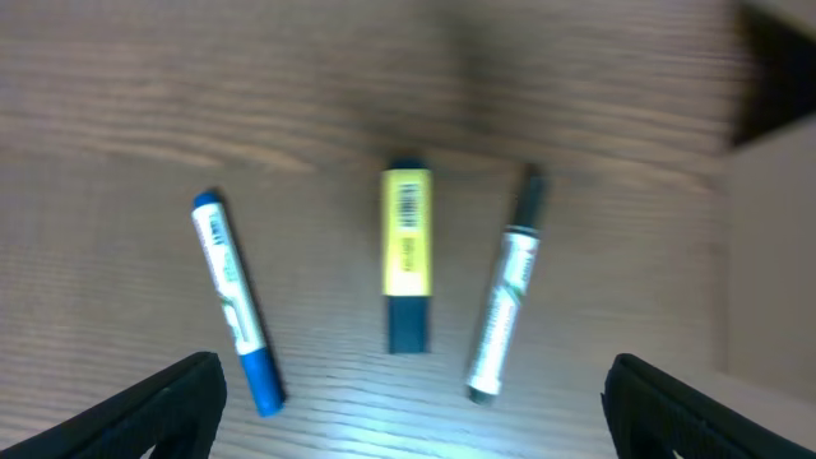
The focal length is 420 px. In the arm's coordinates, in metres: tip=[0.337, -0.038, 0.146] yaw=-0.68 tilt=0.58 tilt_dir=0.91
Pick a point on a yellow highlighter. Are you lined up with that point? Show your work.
Yellow highlighter: at (406, 179)
Spot straight below the gripper: (413, 320)
Gap right in the image ≈ -0.005 m
Gap up in the image ≈ 0.083 m
Image right, in the arm's axes = (cos(yaw), sin(yaw)) = (cos(-0.68), sin(-0.68)) = (0.778, -0.629)
Image up, in the arm's axes = (-sin(yaw), cos(yaw)) = (0.629, 0.778)
Move = gap right * image right + gap up * image up = -0.005 * (0.778, -0.629) + 0.083 * (0.629, 0.778) = (0.048, 0.068) m
Goal = tip + move = (0.337, -0.038) + (0.048, 0.068) = (0.385, 0.030) m
Distance to move = sqrt(0.048^2 + 0.068^2) = 0.083 m
Lined up (within 0.02 m)? 0.083 >= 0.02, so no
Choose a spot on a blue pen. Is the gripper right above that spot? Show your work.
Blue pen: at (211, 222)
Spot straight below the gripper: (413, 320)
Gap right in the image ≈ -0.123 m
Gap up in the image ≈ 0.057 m
Image right, in the arm's axes = (cos(yaw), sin(yaw)) = (cos(-0.68), sin(-0.68)) = (0.778, -0.629)
Image up, in the arm's axes = (-sin(yaw), cos(yaw)) = (0.629, 0.778)
Move = gap right * image right + gap up * image up = -0.123 * (0.778, -0.629) + 0.057 * (0.629, 0.778) = (-0.060, 0.122) m
Goal = tip + move = (0.337, -0.038) + (-0.060, 0.122) = (0.277, 0.084) m
Distance to move = sqrt((-0.060)^2 + 0.122^2) = 0.136 m
Lined up (within 0.02 m)? 0.136 >= 0.02, so no
